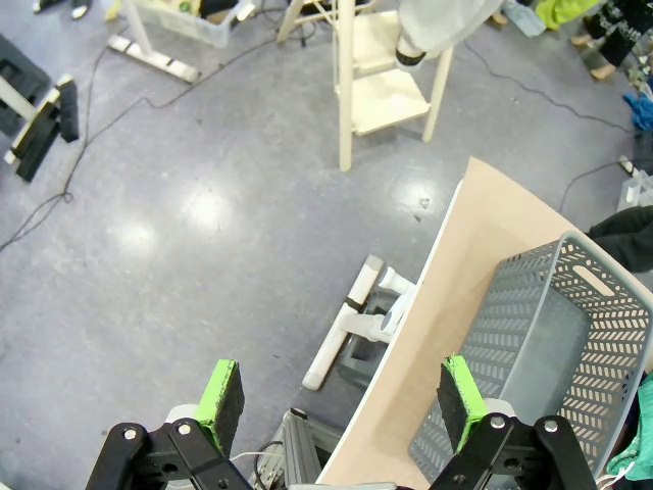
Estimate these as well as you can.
Question: how far away is point (357, 165) from the camera in this shot
[cm] Answer in JSON.
Answer: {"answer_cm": 135.1}

Question: how far away is point (397, 436) from the camera in this shot
[cm] Answer in JSON.
Answer: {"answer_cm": 39.5}

Question: how far away is point (576, 28) from the camera in this shot
[cm] Answer in JSON.
Answer: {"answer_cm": 175.5}

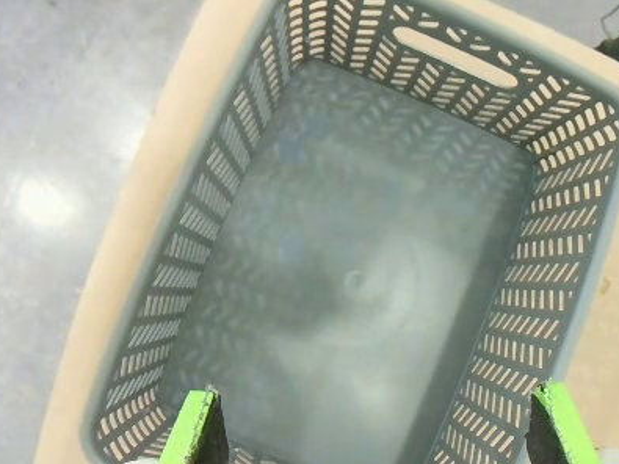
Question: how far away is point (54, 356) from the camera in this shot
[cm] Answer in JSON.
Answer: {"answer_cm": 123.9}

Question: how far away is point (281, 312) from the camera in this shot
[cm] Answer in JSON.
Answer: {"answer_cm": 39.7}

Question: how far away is point (30, 190) from the camera in this shot
[cm] Answer in JSON.
Answer: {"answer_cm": 126.9}

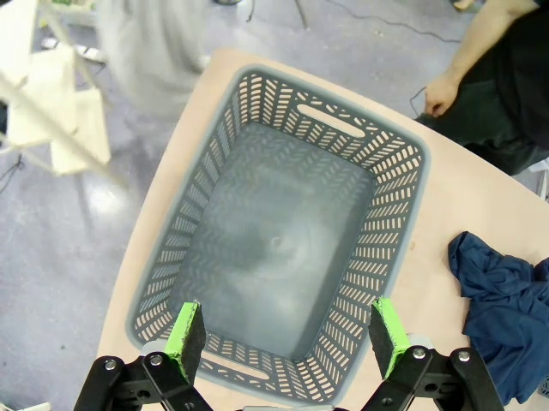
Question: how far away is point (488, 86) from the camera in this shot
[cm] Answer in JSON.
Answer: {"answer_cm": 52.3}

Question: how far away is point (12, 222) from the camera in this shot
[cm] Answer in JSON.
Answer: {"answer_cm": 114.9}

Question: how far away is point (449, 13) from the camera in this shot
[cm] Answer in JSON.
Answer: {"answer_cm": 156.4}

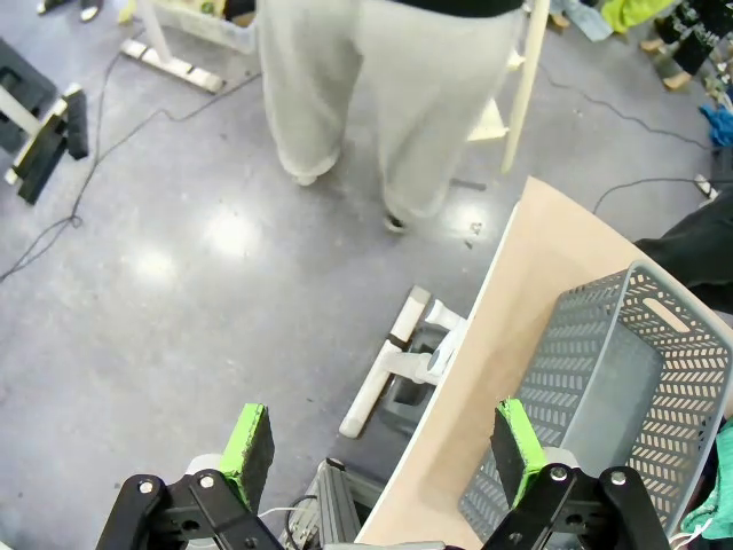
Question: how far away is point (496, 226) from the camera in this shot
[cm] Answer in JSON.
Answer: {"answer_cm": 137.6}

Question: how far away is point (154, 99) from the camera in this shot
[cm] Answer in JSON.
Answer: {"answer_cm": 128.3}

Question: how far away is point (94, 92) from the camera in this shot
[cm] Answer in JSON.
Answer: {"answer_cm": 125.7}

